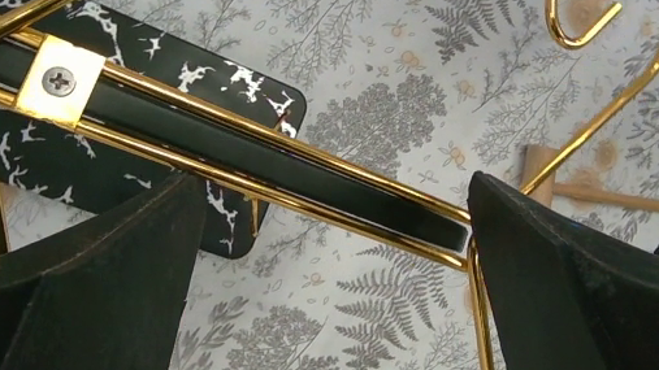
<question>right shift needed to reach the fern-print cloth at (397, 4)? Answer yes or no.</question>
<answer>yes</answer>
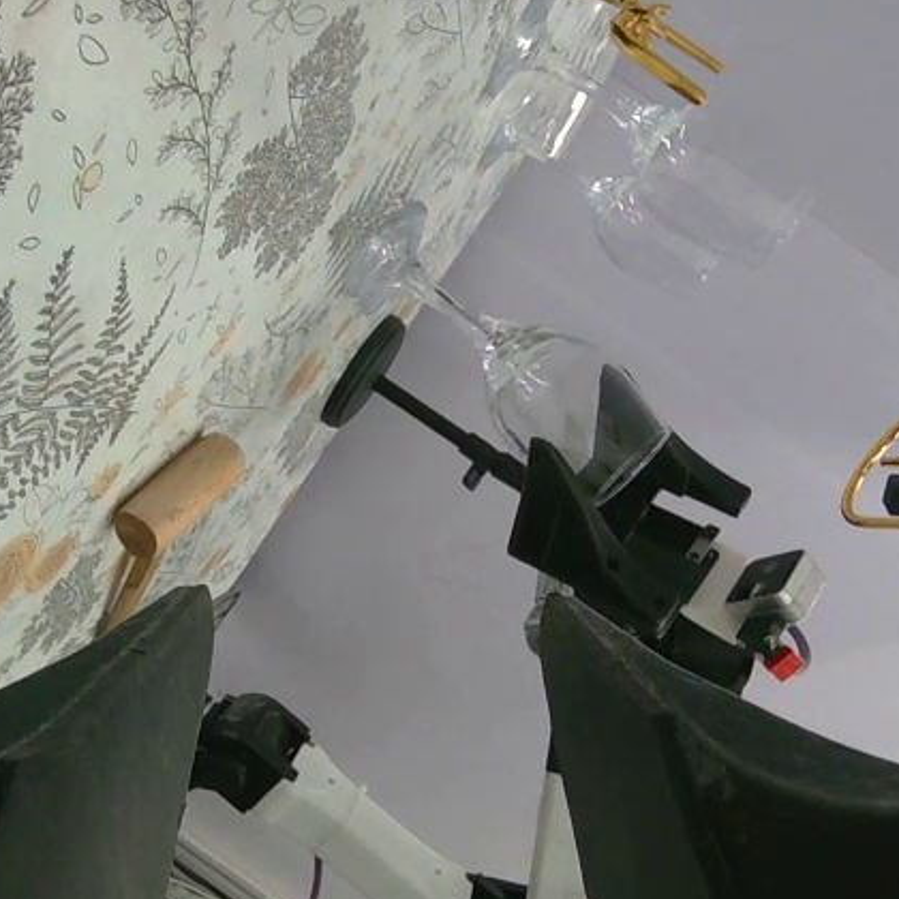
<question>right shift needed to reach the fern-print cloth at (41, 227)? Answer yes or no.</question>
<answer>no</answer>
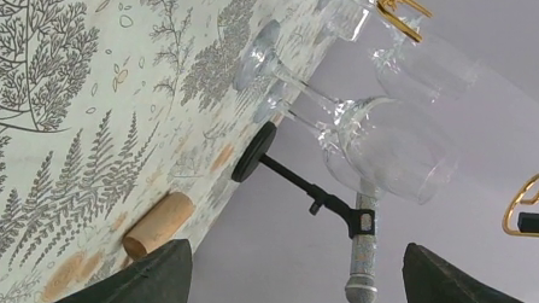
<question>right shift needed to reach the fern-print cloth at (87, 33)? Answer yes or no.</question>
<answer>no</answer>
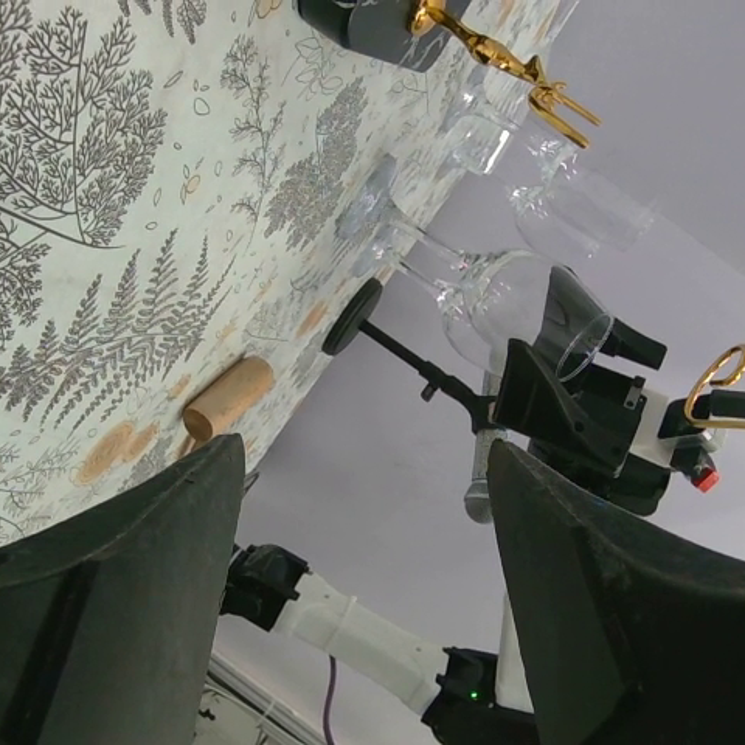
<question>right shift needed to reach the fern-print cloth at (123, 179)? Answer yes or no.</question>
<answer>no</answer>
